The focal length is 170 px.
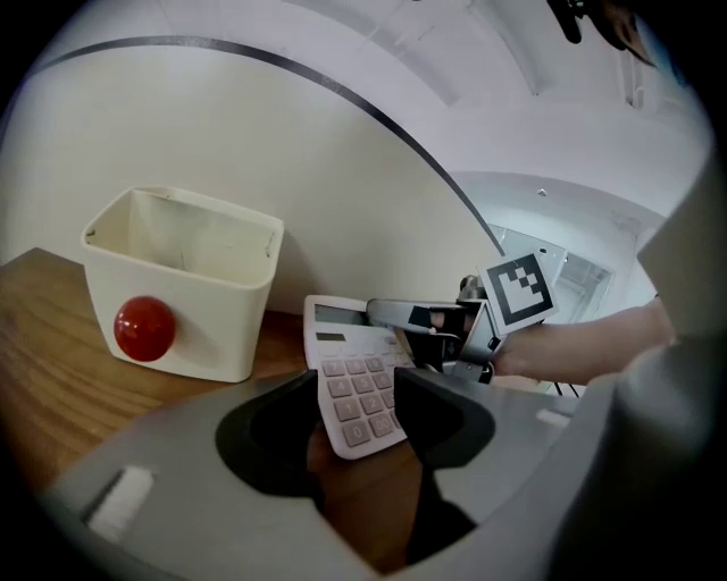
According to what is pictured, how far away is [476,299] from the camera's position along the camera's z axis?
144 mm

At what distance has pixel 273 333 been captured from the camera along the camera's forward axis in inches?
6.43

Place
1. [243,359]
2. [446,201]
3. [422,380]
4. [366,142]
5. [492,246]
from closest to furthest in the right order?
1. [422,380]
2. [243,359]
3. [366,142]
4. [446,201]
5. [492,246]

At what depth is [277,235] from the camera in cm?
12.3

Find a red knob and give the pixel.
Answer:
(144, 328)

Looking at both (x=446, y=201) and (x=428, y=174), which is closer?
(x=428, y=174)

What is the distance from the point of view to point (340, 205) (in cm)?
17.6

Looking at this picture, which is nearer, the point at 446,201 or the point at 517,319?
the point at 517,319

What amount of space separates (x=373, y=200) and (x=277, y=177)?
0.348 ft

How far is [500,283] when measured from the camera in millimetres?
124

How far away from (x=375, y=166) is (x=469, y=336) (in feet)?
0.656

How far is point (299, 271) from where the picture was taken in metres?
0.190

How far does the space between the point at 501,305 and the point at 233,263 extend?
0.208 m

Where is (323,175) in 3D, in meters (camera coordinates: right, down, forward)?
(-0.040, -0.114, 0.153)

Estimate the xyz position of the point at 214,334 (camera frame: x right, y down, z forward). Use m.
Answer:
(-0.086, 0.027, 0.079)

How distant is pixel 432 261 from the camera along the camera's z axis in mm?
278

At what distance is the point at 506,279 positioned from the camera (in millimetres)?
122

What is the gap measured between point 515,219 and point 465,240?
11.299 feet
